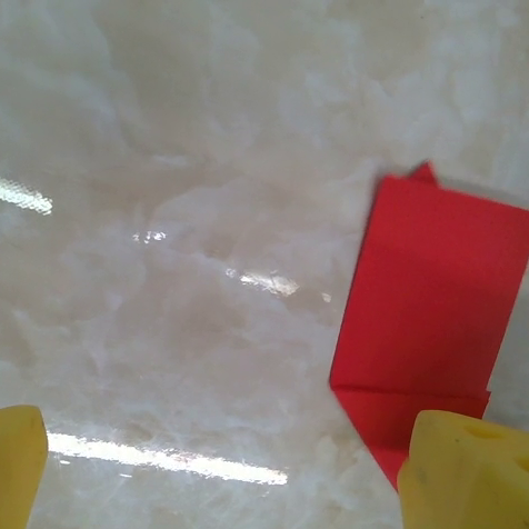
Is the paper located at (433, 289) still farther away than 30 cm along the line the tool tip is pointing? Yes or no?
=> No
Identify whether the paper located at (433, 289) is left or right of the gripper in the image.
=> Aligning the TCP with the paper located at (433, 289) requires a shift to the right.
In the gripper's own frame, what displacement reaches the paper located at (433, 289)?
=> The fingertips will meet the paper located at (433, 289) after a gripper-frame move of 9.6 cm to the right, 2.6 cm down and 11.2 cm forward.
